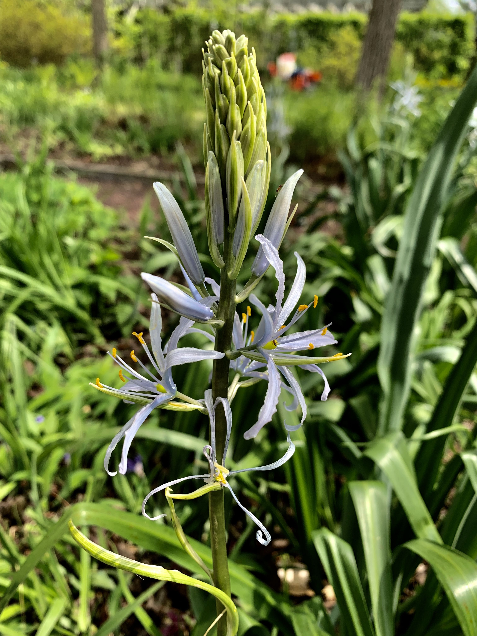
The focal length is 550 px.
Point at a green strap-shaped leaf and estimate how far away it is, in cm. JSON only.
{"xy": [404, 482], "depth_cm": 33.2}
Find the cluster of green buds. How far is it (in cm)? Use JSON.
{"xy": [233, 145], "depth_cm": 19.0}
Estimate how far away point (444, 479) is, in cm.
37.1
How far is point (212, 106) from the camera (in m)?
0.198
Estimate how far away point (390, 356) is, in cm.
42.4
